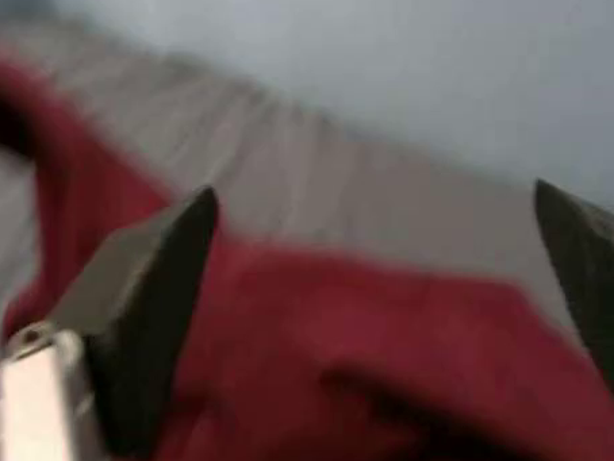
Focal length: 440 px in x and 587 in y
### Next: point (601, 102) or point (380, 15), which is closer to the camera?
Point (601, 102)

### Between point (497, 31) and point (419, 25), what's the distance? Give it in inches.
3.9 inches

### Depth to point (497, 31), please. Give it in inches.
18.9 inches

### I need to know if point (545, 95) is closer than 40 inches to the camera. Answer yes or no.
Yes

